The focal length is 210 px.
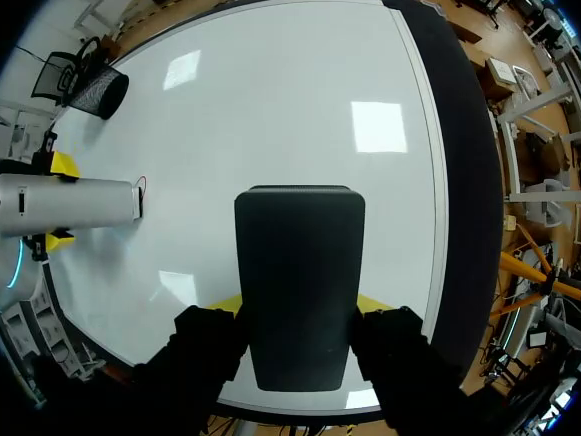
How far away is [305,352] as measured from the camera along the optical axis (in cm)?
8.6

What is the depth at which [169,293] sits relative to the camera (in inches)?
8.36

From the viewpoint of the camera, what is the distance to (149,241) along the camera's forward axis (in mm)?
211

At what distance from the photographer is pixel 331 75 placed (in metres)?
0.174

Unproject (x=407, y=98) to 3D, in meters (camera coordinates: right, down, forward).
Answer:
(0.119, -0.122, 0.165)

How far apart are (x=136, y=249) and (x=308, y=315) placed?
0.245 m

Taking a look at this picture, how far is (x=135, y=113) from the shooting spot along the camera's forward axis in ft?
0.677

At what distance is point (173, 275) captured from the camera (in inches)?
8.24

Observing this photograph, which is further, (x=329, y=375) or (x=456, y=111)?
(x=456, y=111)

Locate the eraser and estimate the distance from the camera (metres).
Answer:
(300, 275), 0.080 metres

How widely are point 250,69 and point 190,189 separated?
0.475 ft

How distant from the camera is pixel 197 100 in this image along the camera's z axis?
19.3 centimetres

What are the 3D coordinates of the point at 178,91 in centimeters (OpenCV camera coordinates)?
(-13.8, -15.4, 19.6)

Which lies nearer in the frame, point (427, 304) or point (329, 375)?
point (329, 375)

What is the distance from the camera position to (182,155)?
0.652 feet

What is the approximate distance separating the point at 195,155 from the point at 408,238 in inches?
8.92

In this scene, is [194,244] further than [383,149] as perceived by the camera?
Yes

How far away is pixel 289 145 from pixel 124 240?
0.246 metres
